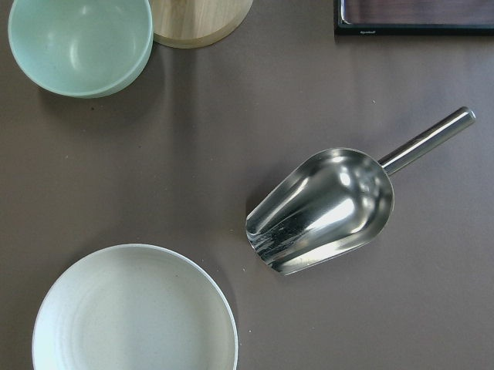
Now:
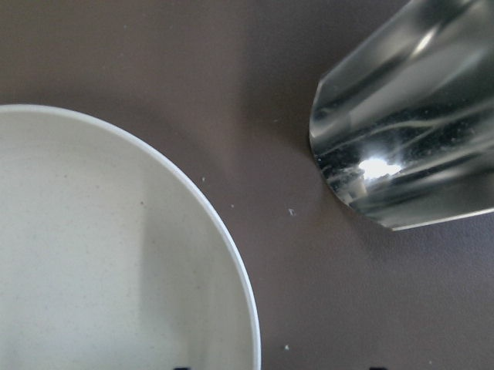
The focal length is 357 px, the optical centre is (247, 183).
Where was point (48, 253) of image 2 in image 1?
[134, 305]
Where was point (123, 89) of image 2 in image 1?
[160, 223]
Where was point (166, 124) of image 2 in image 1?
[182, 237]
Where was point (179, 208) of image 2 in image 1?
[194, 276]
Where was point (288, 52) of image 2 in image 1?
[233, 198]
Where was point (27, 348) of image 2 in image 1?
[130, 351]
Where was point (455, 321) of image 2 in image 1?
[321, 307]
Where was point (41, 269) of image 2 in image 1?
[132, 313]
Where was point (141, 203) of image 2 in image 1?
[175, 275]
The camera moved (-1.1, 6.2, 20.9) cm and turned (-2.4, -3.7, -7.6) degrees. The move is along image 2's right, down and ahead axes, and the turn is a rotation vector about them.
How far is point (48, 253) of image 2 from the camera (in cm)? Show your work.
Match in image 1: (134, 305)
Lens distortion: small
Without the rotation = (134, 305) rotated by (2.4, 3.7, 7.6) degrees = (146, 272)
Shift in x = 146 - 48 = 98 px
Pixels from centre = 146 - 247 = -101 px
Depth = (focal length × move right - pixels from centre × move ahead) / shift = (357 × (-1.1) - (-101) × 20.9) / 98 = (-392.7 - (-2110.9)) / 98 = 1718.2 / 98 = 17.5 cm
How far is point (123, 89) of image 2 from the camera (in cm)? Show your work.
Match in image 1: (160, 223)
Lens distortion: small
Without the rotation = (160, 223) rotated by (2.4, 3.7, 7.6) degrees = (181, 197)
Shift in y = 197 - 89 = 108 px
Pixels from centre = 197 - 183 = 14 px
Depth = (focal length × move down - pixels from centre × move ahead) / shift = (357 × 6.2 - 14 × 20.9) / 108 = (2213.4 - 292.6) / 108 = 1920.8 / 108 = 17.8 cm
